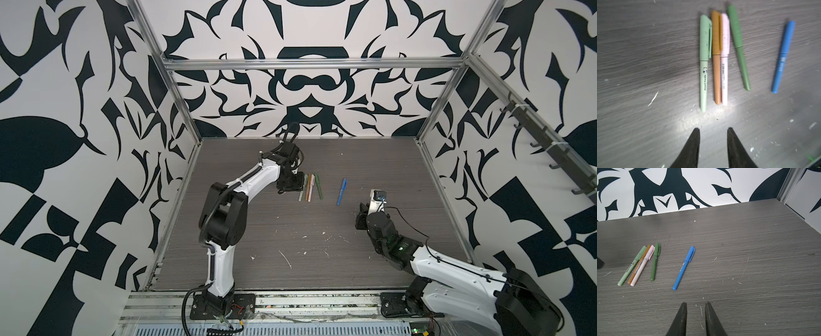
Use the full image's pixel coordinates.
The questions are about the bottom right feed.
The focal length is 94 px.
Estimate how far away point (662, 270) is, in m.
0.283
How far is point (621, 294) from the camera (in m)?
0.253
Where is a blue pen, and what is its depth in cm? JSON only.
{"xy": [683, 268], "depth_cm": 26.7}
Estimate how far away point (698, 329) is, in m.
0.186
